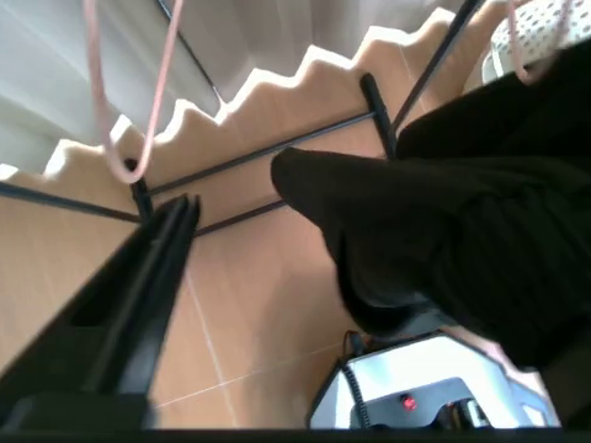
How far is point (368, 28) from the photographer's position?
1.169 meters

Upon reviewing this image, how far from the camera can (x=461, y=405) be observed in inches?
38.00

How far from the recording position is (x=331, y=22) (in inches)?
41.58

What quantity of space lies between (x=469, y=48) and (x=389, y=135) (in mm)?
409

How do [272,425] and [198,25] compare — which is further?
[272,425]

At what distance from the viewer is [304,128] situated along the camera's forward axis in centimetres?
123.5

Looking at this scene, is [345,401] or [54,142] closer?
[345,401]

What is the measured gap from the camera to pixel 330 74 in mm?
1251

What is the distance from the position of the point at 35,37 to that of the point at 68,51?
5.5cm

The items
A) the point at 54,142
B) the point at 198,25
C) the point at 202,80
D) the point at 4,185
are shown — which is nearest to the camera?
the point at 4,185

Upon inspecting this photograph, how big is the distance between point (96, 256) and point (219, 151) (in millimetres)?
486

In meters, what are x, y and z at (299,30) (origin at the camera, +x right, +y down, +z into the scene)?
(0.011, -0.499, 1.041)

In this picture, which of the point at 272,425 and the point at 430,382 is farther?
the point at 272,425

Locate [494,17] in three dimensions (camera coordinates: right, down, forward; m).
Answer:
(0.633, -0.650, 1.247)

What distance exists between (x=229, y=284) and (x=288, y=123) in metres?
0.523

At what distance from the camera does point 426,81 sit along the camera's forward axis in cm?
79.5

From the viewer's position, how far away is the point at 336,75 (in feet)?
4.098

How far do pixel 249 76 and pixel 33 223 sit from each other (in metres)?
0.793

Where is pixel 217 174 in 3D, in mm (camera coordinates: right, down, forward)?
(-239, -145, 1232)

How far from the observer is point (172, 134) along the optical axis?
1.252 meters

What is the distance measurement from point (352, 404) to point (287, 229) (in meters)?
0.523

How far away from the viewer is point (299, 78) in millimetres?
1249

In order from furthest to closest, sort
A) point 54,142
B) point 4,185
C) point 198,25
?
point 54,142, point 198,25, point 4,185
